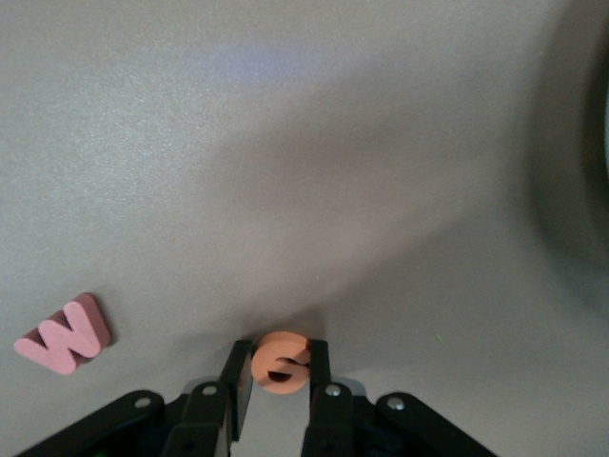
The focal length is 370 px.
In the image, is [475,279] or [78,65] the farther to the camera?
[475,279]

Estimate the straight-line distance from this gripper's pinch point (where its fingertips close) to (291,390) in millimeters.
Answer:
12

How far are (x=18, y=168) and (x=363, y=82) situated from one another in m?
0.14

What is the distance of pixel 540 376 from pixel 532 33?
0.14 meters

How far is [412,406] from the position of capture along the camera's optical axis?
0.11 metres

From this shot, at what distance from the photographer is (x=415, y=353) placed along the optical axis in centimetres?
16.1

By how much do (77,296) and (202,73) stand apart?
10.4 cm

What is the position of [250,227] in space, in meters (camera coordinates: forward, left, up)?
(0.147, 0.022, 0.001)

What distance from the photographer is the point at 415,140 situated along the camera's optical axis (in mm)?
139

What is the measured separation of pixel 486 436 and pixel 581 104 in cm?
14.9

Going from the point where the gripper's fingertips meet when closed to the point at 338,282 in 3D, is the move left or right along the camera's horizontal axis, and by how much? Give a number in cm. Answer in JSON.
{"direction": "right", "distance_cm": 2.4}

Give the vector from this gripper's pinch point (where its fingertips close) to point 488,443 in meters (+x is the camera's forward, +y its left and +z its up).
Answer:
(0.009, -0.097, -0.041)

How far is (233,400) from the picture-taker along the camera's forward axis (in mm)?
125

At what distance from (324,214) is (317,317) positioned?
4.5cm

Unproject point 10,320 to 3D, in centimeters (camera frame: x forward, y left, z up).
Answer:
(15.6, 12.7, -3.9)

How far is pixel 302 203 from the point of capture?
0.475 ft

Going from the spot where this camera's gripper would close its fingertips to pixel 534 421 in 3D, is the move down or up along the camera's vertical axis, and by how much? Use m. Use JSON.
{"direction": "down", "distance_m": 0.029}

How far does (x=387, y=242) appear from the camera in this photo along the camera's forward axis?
149mm

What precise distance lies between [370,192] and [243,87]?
62mm

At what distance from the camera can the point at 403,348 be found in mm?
160

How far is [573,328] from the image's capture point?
6.22 inches

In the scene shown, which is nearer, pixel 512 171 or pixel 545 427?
pixel 512 171

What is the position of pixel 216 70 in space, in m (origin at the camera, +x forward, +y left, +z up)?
(0.133, 0.033, 0.058)

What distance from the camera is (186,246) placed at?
0.487 feet

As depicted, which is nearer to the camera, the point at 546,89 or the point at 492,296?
the point at 546,89
